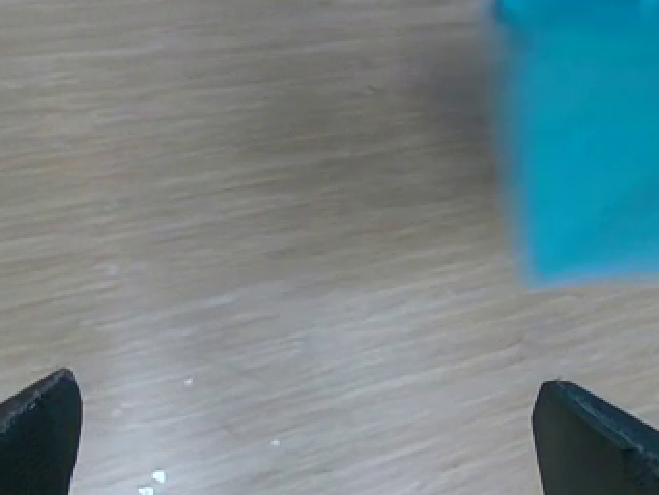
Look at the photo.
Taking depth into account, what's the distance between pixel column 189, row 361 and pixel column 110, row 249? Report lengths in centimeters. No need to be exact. Approx. 7 centimeters.
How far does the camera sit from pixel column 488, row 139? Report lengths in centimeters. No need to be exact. Approx. 52 centimeters.
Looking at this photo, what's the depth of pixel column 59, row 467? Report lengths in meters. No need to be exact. Approx. 0.14 meters.
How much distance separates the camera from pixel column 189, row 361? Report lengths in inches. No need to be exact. Approx. 17 inches.
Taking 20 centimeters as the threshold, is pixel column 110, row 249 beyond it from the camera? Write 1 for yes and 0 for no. 1
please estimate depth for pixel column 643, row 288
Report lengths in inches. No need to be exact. Approx. 22 inches.
